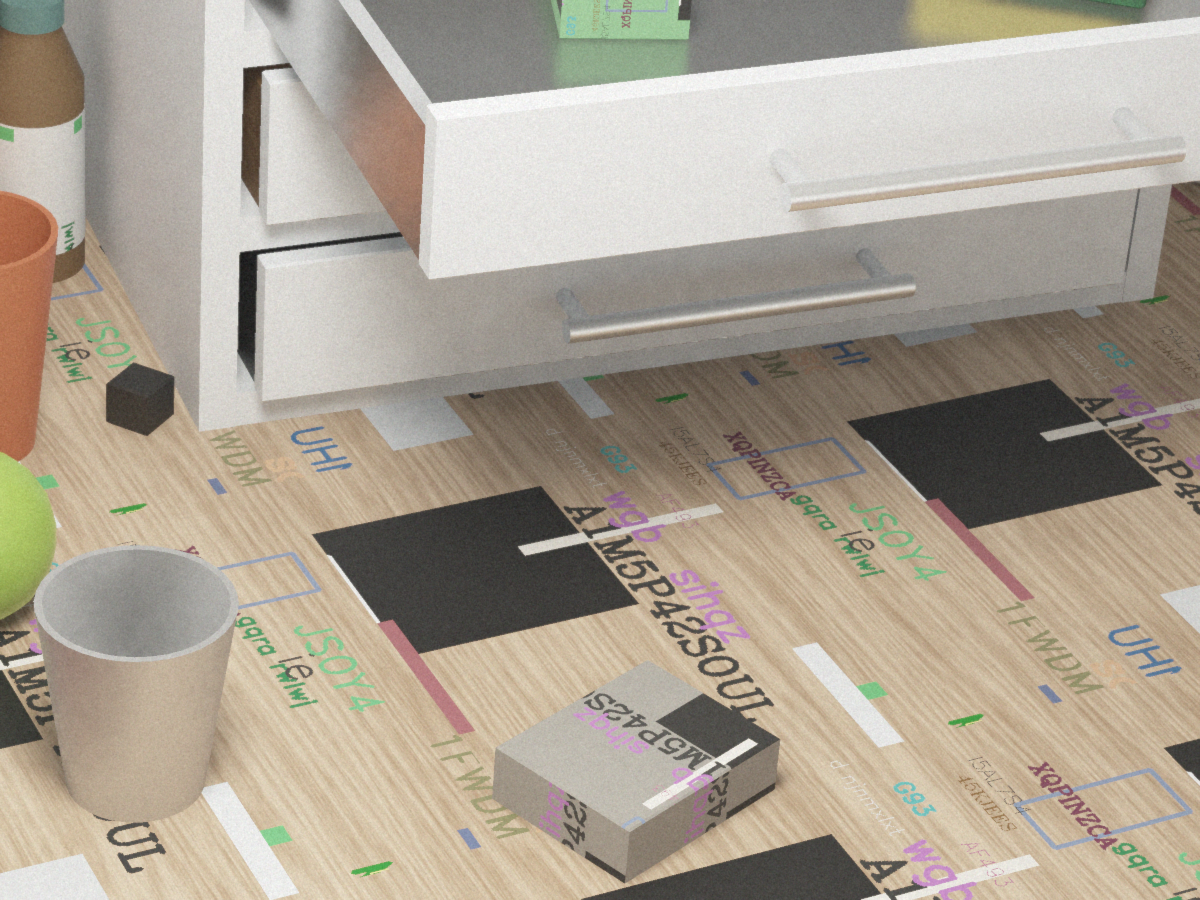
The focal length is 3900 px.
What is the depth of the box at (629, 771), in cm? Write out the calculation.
True size: about 9.2 cm
Opposite edges: (539, 828), (730, 709)
Apparent size = sqrt((730 - 539)^2 + (828 - 709)^2) = 225 px
Distance = focal length * true size / apparent size = 3900 * 9.2 / 225 = 159.5 cm
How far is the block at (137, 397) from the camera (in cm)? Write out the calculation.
True size: about 3.2 cm
Opposite edges: (106, 387), (173, 410)
Apparent size = sqrt((173 - 106)^2 + (410 - 387)^2) = 71 px
Distance = focal length * true size / apparent size = 3900 * 3.2 / 71 = 175.8 cm
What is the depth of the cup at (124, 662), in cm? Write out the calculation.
True size: about 10.4 cm
Opposite edges: (96, 815), (147, 546)
Apparent size = sqrt((147 - 96)^2 + (815 - 546)^2) = 274 px
Distance = focal length * true size / apparent size = 3900 * 10.4 / 274 = 148.0 cm
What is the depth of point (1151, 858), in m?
1.516
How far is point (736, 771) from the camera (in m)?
1.507
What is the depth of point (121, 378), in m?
1.720
